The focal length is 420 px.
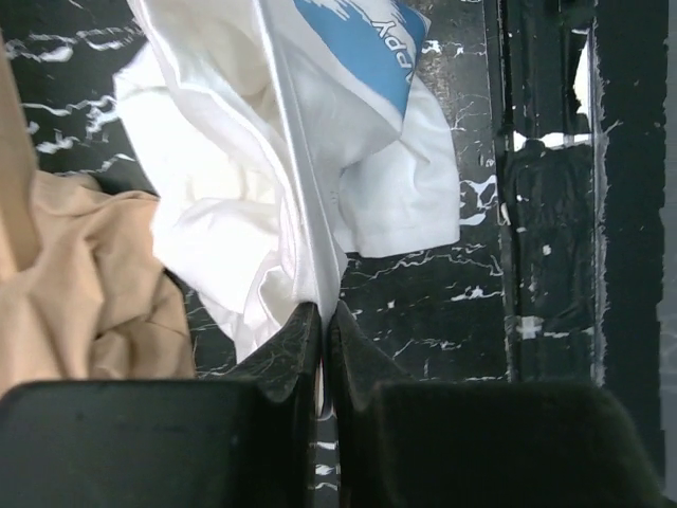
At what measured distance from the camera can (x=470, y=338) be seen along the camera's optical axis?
36.5 centimetres

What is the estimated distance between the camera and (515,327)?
0.36 meters

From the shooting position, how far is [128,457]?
30 millimetres

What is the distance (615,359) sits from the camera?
14.27 inches

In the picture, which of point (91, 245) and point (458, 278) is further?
point (458, 278)

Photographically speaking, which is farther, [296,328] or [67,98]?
[67,98]

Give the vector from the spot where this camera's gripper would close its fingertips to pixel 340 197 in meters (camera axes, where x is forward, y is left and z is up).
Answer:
(0.182, -0.009, 0.066)

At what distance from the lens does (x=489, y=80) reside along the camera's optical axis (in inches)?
12.75

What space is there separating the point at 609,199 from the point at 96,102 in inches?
16.85

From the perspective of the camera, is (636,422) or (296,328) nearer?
(636,422)

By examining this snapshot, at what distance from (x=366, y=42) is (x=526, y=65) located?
16.1cm

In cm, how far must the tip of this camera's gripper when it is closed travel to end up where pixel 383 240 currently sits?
19.0

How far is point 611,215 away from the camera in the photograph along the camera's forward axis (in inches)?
13.29

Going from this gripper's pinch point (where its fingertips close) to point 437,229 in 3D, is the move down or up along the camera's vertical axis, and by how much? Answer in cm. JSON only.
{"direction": "up", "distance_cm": 4.1}

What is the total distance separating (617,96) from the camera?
320mm

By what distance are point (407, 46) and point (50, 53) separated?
0.946 feet

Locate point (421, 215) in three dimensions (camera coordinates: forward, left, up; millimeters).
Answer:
(329, -72, 33)

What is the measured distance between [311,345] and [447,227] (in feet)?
0.83

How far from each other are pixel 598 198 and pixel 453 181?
12.3 cm

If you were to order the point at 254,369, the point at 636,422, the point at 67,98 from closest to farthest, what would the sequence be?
the point at 636,422 < the point at 254,369 < the point at 67,98

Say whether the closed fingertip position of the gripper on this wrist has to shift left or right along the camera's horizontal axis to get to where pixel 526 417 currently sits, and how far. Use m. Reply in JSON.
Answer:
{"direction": "right", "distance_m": 0.017}

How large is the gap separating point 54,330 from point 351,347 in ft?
0.93

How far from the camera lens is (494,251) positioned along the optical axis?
1.146 ft

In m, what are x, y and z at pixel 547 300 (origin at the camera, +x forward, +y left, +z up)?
(0.358, -0.188, -0.037)

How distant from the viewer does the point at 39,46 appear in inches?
13.03

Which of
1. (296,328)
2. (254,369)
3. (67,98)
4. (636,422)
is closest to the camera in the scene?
(636,422)

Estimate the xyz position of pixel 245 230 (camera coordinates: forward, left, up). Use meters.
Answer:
(0.273, 0.056, 0.017)
